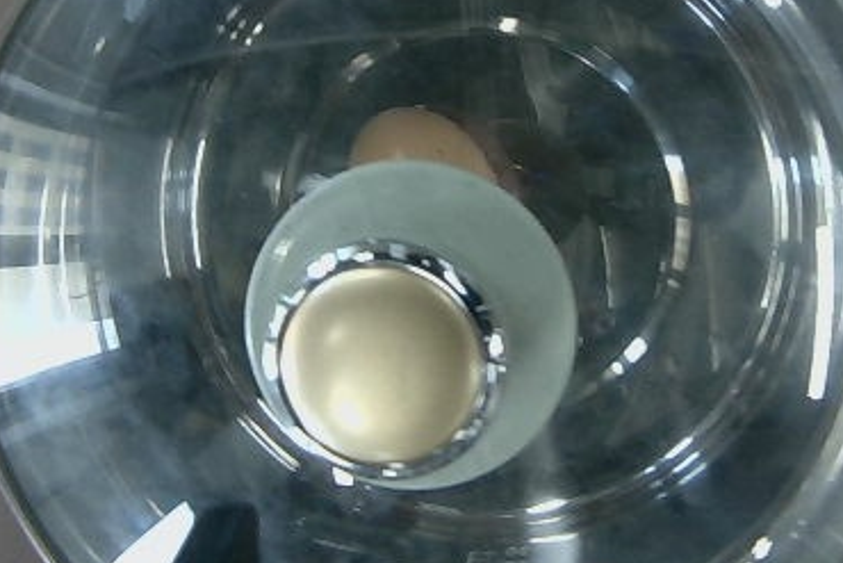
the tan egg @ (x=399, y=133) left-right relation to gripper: left
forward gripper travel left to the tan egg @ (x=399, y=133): 0.152 m
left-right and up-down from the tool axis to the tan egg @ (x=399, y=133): 0.040 m left; 0.045 m up
